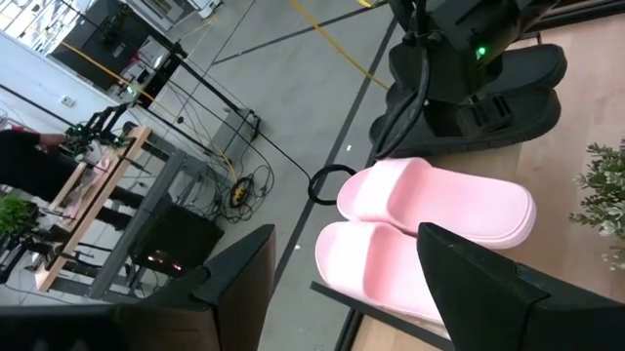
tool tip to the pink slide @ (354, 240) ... 28.6 cm
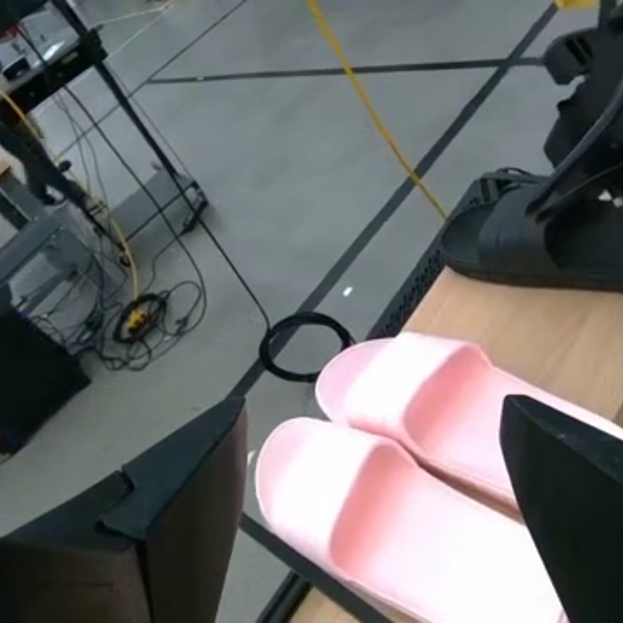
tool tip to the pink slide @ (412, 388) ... 30.1 cm
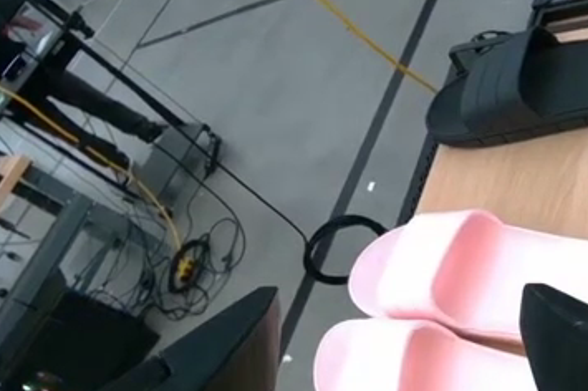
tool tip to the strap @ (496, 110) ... 40.3 cm
